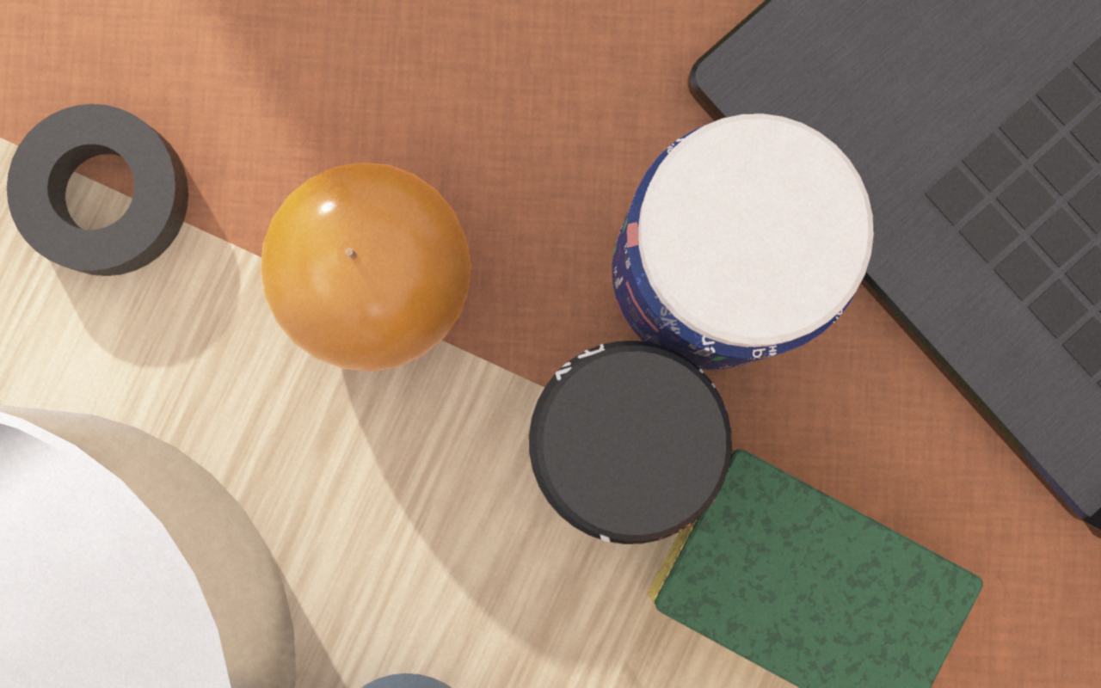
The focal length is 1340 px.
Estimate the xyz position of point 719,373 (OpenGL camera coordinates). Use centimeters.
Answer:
(6.4, -1.1, -51.1)

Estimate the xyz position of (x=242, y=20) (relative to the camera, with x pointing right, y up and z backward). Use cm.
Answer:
(-11.9, 12.5, -51.8)

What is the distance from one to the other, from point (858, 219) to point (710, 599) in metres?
0.151

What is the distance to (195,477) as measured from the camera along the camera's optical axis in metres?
0.478

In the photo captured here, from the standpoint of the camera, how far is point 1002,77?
1.661 feet

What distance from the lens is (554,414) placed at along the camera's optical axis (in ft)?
1.347

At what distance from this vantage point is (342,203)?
0.448 m

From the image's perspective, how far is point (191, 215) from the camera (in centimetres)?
51.3

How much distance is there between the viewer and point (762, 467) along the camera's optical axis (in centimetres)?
47.3

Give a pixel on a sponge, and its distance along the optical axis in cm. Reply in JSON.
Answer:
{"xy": [812, 586], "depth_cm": 47.1}

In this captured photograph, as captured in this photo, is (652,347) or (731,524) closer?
(652,347)

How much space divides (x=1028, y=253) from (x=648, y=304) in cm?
17.3

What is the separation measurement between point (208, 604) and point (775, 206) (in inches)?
8.00

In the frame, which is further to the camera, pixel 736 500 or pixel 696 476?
pixel 736 500

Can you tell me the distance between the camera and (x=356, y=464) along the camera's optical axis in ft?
1.665

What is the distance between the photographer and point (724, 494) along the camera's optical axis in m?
0.472

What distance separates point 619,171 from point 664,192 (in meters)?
0.121

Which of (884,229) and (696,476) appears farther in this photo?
(884,229)
